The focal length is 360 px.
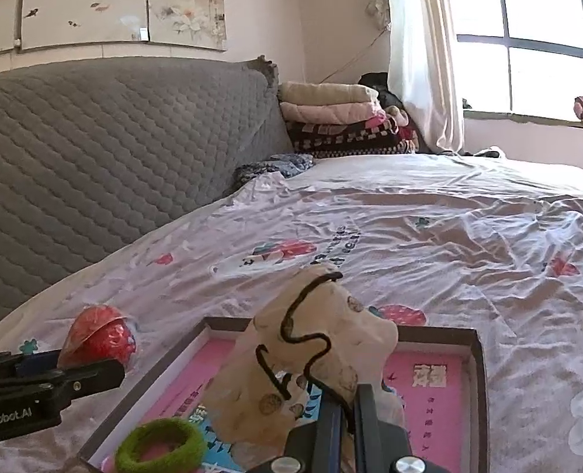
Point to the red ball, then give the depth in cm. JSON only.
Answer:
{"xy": [98, 341], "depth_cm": 19.4}

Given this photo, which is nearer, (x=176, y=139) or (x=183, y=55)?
(x=176, y=139)

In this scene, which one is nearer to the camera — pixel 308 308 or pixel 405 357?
pixel 308 308

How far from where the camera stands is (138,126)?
1016 mm

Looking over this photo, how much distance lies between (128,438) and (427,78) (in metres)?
2.637

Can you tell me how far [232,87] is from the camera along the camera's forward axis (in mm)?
1505

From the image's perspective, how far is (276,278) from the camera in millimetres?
531

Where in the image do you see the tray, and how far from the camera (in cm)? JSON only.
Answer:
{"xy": [480, 391], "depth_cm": 22.9}

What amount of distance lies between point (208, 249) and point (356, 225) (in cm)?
28.9

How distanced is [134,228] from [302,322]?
3.170ft

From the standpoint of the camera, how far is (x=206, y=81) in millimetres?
1358

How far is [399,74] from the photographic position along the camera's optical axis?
235.3 centimetres

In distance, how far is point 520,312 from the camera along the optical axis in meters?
0.351

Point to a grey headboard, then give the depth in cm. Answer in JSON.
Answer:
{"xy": [59, 158], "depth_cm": 76.6}

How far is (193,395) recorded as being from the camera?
0.326m

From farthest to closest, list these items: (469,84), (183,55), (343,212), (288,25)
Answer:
(469,84), (288,25), (183,55), (343,212)

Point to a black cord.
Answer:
(301, 339)

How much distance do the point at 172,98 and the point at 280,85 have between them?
88.0cm

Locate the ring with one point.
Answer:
(160,449)

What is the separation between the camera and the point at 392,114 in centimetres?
198.7

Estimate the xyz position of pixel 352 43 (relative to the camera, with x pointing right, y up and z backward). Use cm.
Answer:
(40.7, 154.6, -251.2)

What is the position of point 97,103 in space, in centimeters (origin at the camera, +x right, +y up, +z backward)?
(-56.7, 40.5, -88.1)
